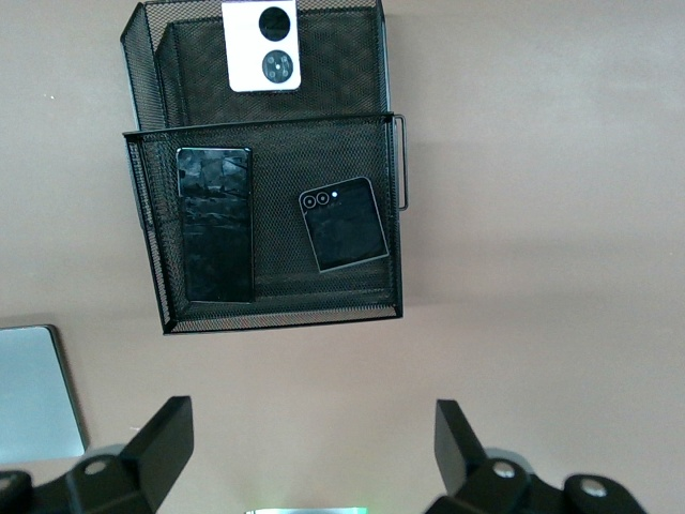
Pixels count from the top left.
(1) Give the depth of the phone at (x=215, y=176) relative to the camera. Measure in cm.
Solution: 39.2 cm
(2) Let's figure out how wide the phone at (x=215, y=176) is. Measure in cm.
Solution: 6.8 cm
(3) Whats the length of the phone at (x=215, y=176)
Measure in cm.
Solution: 15.2 cm
